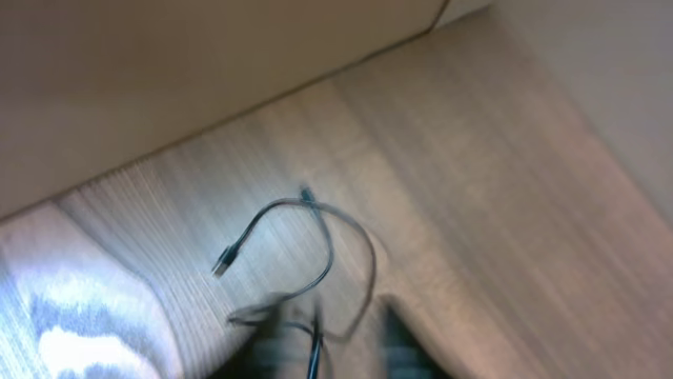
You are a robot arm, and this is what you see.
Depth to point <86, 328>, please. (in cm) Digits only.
30.8

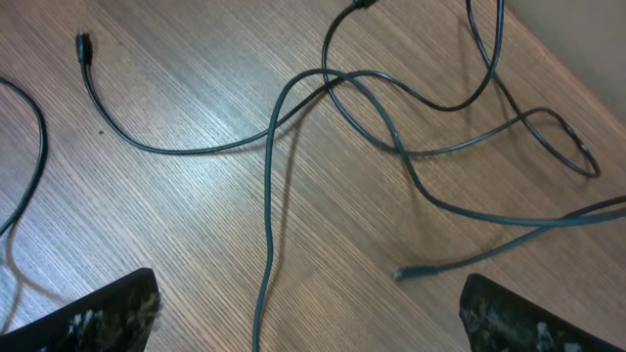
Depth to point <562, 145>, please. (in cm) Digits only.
27.4

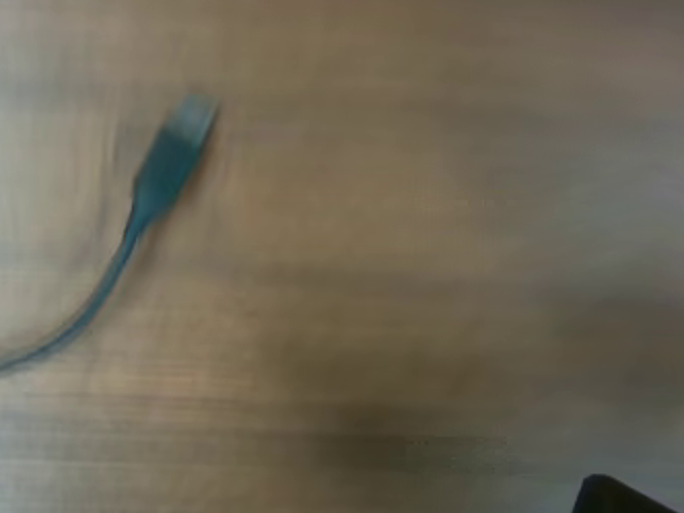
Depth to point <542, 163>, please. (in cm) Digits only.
24.3

